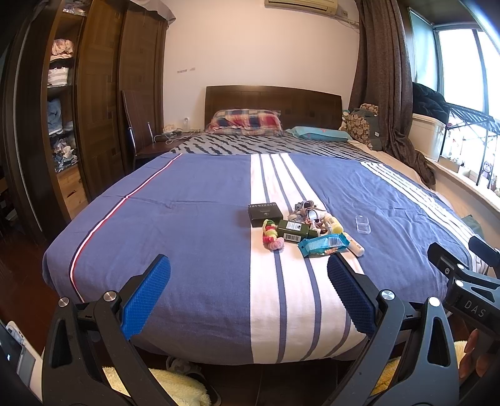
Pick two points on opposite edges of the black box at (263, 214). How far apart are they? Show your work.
Real size ≈ 7.5 cm
Edge pixels: (249, 216), (281, 212)
Apparent size = √((281 - 249)² + (216 - 212)²) = 32 px
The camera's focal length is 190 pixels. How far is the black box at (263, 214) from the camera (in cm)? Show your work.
Depth = focal length · real size / apparent size = 190 · 7.5 / 32 = 44.5 cm
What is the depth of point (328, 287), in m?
0.264
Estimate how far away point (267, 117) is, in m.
1.548
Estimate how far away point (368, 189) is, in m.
0.653
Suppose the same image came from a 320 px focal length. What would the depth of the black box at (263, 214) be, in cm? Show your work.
Depth = focal length · real size / apparent size = 320 · 7.5 / 32 = 75.0 cm
